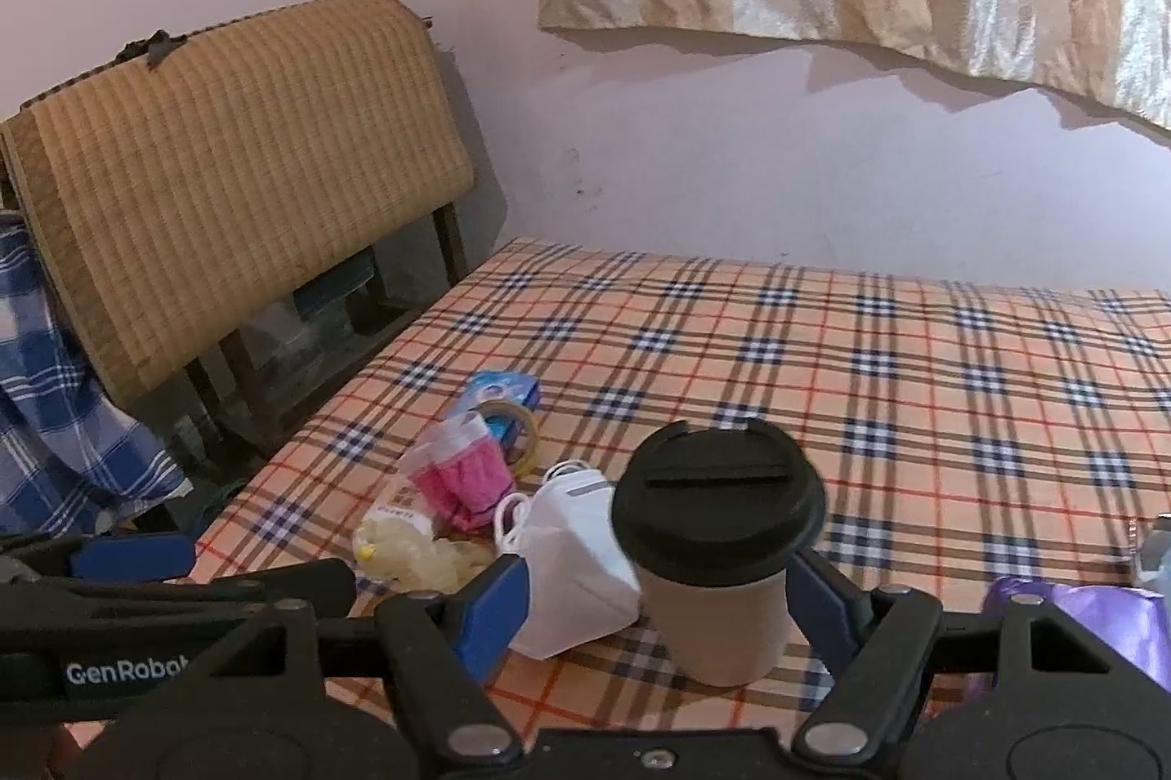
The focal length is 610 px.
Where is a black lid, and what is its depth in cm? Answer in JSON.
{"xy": [710, 506], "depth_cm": 21.6}
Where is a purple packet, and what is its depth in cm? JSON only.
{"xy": [1124, 617], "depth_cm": 19.2}
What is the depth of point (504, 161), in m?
1.13
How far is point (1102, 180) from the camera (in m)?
0.74
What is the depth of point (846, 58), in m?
0.81
